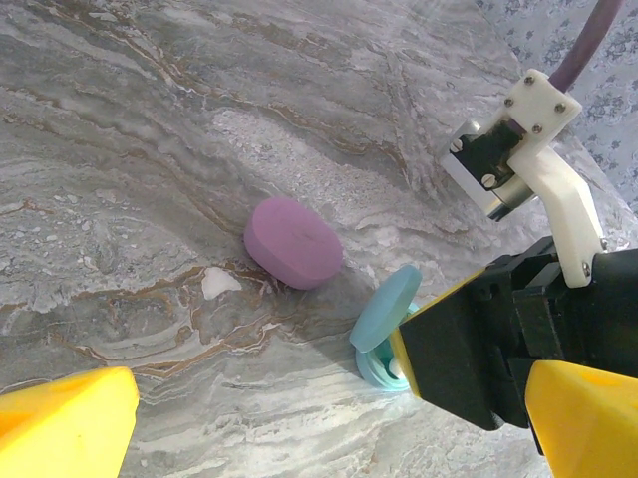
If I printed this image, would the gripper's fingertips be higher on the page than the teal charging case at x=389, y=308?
no

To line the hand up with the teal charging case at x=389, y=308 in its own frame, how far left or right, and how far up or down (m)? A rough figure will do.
right 0.03, down 0.05

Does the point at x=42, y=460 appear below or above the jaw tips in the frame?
below

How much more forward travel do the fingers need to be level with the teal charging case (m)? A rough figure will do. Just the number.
0.10

